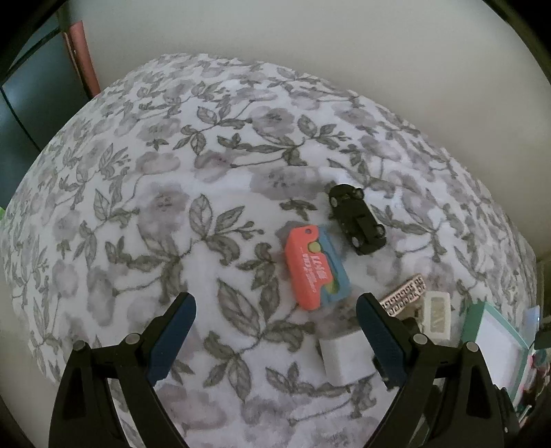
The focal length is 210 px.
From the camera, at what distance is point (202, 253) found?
0.611 feet

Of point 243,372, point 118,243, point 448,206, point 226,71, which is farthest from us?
point 226,71

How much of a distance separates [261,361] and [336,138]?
27.6 cm

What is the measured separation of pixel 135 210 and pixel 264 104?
235 mm

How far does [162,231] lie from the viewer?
0.624 feet

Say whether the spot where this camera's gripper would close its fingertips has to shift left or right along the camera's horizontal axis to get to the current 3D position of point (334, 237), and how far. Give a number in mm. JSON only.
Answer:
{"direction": "right", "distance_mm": 59}

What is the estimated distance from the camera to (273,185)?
0.214m

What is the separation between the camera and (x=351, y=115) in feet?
0.928

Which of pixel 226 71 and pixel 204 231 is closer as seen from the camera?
pixel 204 231

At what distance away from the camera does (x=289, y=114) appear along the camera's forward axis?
0.270 m

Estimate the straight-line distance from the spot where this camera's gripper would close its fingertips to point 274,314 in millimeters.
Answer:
51

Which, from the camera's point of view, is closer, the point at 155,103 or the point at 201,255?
the point at 201,255

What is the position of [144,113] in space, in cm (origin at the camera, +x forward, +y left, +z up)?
(26.4, 22.2, 21.0)

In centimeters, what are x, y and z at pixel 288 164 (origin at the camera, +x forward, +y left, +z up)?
(23.2, -1.5, 8.3)

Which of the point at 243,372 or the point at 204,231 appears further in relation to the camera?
the point at 204,231

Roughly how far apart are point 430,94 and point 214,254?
462mm

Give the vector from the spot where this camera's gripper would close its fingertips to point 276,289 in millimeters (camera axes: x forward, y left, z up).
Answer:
(49, -1, -10)

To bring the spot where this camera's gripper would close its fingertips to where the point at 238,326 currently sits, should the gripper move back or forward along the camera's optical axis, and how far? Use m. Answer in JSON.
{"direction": "forward", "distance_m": 0.034}

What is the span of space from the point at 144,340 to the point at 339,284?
0.481 feet

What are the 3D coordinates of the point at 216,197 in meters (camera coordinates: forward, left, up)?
(0.208, 0.060, 0.040)

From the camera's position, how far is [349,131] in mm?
266

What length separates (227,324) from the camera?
0.540ft

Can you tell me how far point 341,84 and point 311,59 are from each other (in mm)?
85

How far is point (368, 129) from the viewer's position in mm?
274

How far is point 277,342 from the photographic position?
0.163 metres

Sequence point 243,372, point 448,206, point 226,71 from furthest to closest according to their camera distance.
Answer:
point 226,71
point 448,206
point 243,372

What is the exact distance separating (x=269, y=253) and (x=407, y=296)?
0.140 metres
